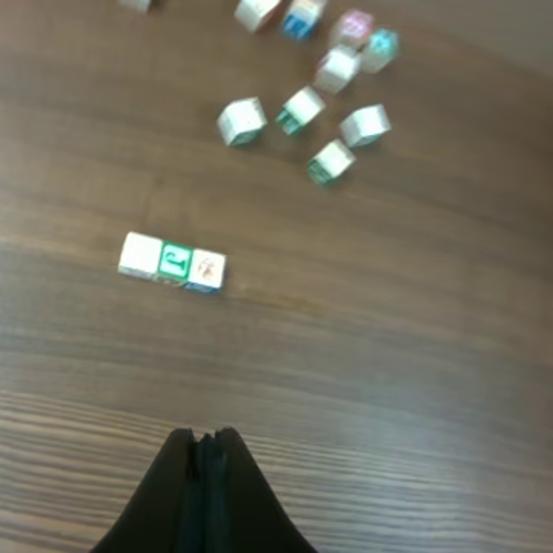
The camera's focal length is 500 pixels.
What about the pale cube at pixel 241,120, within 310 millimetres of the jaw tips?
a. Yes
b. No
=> b
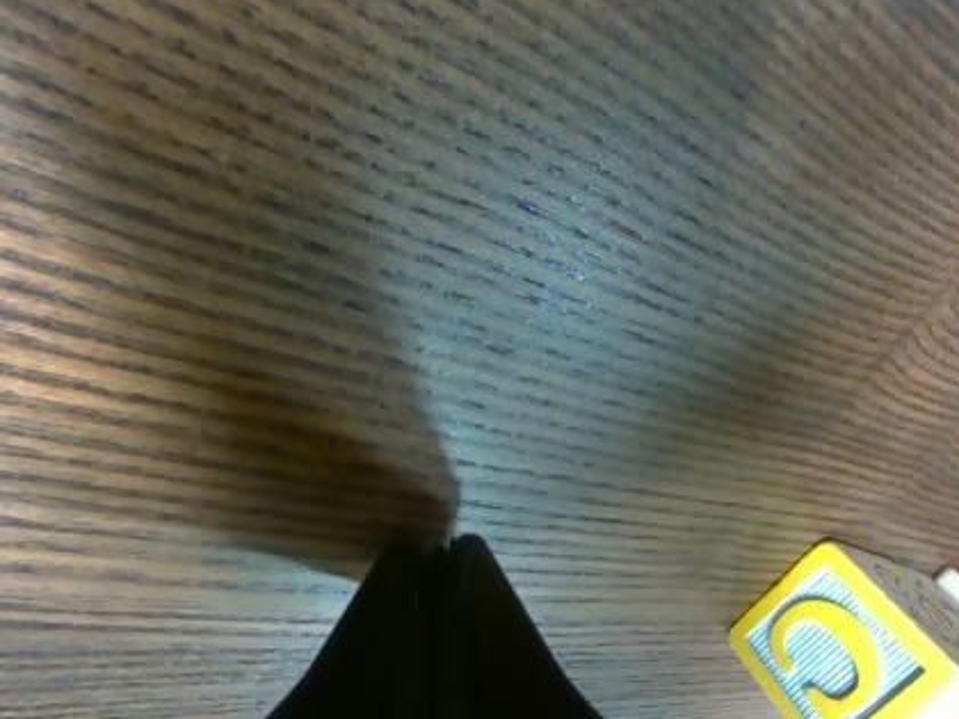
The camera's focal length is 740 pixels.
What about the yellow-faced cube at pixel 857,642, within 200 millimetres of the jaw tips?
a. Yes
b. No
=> a
